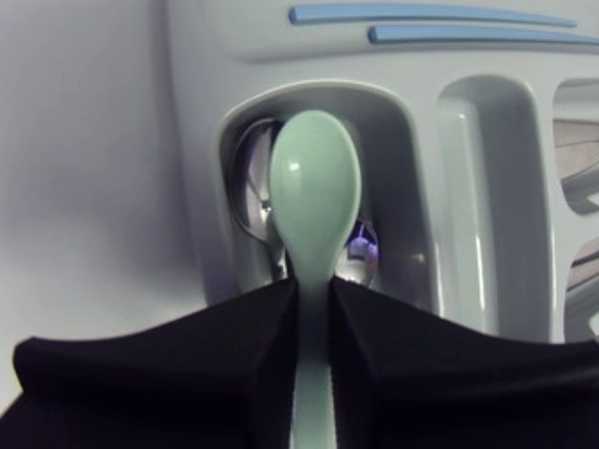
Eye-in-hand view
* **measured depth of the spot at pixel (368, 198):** 14.5 centimeters
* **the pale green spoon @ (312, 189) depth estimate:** 10.2 centimeters
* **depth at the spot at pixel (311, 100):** 11.7 centimeters
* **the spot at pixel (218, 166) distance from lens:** 10.9 centimeters
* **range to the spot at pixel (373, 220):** 14.5 centimeters
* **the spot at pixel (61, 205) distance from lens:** 12.7 centimeters
